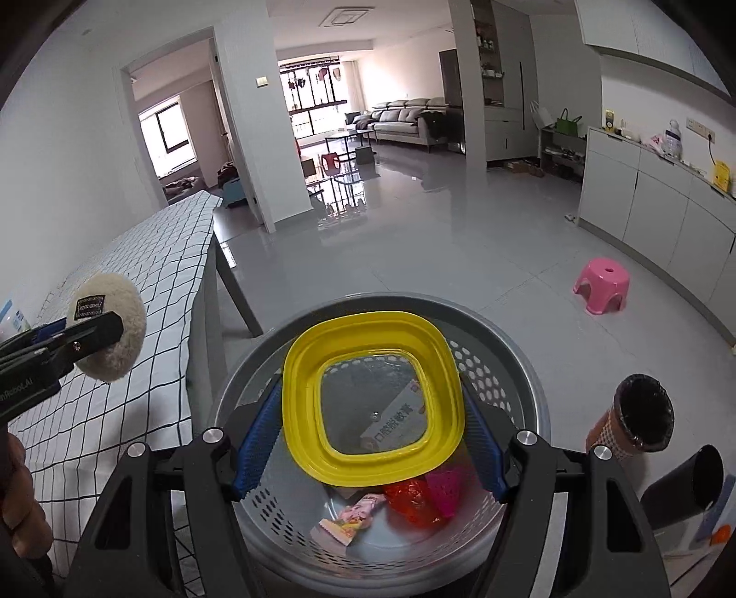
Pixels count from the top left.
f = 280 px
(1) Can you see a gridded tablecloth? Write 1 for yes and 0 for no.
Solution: 1
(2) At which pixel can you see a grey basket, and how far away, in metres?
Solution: (498, 345), 0.22 metres
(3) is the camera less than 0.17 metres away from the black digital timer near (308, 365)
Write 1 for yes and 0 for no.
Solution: Not in frame.
